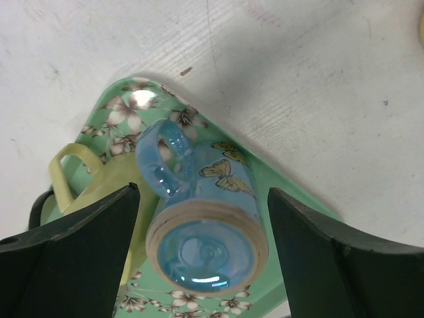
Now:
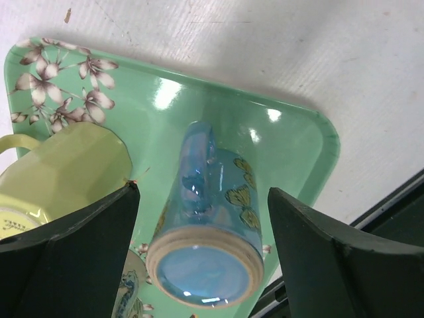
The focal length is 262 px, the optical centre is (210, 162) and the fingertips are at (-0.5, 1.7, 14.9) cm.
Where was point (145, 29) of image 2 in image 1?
[245, 111]
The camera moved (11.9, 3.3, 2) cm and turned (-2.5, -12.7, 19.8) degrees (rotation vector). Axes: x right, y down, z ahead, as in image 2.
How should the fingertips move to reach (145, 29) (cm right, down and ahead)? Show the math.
Match in image 1: (245, 111)
Lens distortion: small
With the camera's turn undone = (245, 111) rotated by (2.5, 12.7, -19.8) degrees = (283, 77)
Shift in x = 283 - 145 = 138 px
Pixels from centre = 283 - 210 = 73 px
Depth = (focal length × move right - pixels from centre × move ahead) / shift = (262 × 11.9 - 73 × 2) / 138 = (3117.8 - 146) / 138 = 2971.8 / 138 = 21.5 cm
Right of the camera = (x - centre x) × depth / focal length = (145 - 210) × 21.5 / 262 = -5.3 cm
Down from the camera = (y - centre y) × depth / focal length = (29 - 162) × 21.5 / 262 = -10.9 cm
Offset = (right, down, depth) - fingertips = (-5.3, -10.9, 21.5) - (-0.5, 1.7, 14.9) = (-4.8, -12.6, 6.6) cm
If I closed now, would that point be between the fingertips? no
